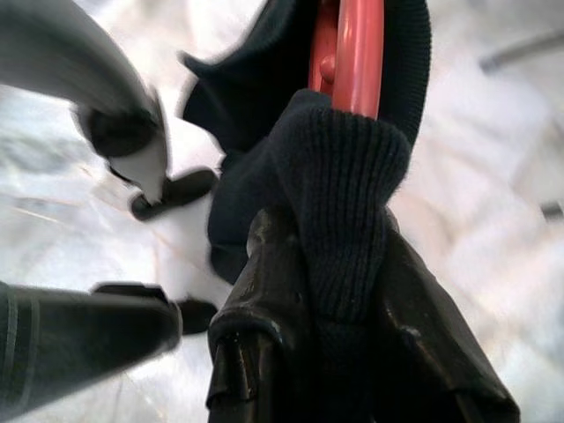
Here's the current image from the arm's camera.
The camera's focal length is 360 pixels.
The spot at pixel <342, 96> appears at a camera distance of 7 centimeters.
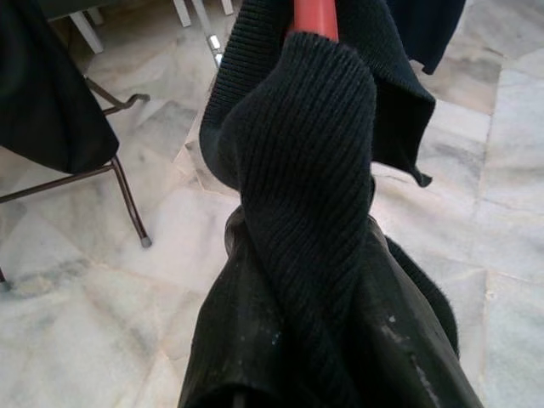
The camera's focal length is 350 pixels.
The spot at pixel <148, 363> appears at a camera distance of 77 centimeters.
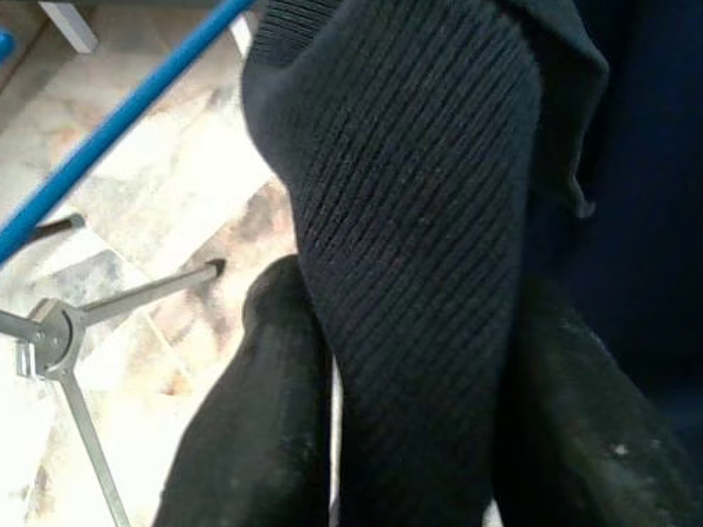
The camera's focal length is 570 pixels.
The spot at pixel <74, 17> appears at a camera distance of 114 centimeters.
